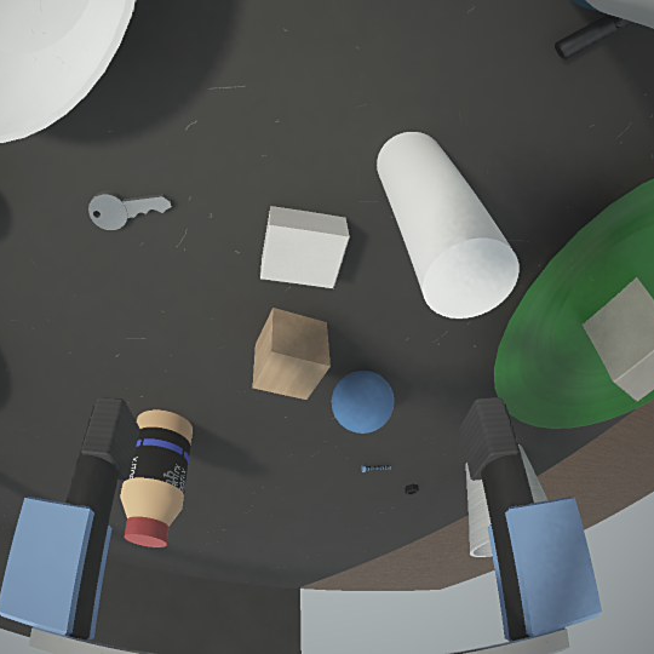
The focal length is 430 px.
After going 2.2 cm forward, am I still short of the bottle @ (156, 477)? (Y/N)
Y
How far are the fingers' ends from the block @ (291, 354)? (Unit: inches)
About 3.6 in.
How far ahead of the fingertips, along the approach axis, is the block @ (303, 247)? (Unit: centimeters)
Looks like 8.7 cm.
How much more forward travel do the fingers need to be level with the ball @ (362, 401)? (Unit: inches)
It's 2.9 in.
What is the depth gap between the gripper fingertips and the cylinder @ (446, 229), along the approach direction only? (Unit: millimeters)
32 mm.
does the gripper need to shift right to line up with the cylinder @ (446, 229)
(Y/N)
Y
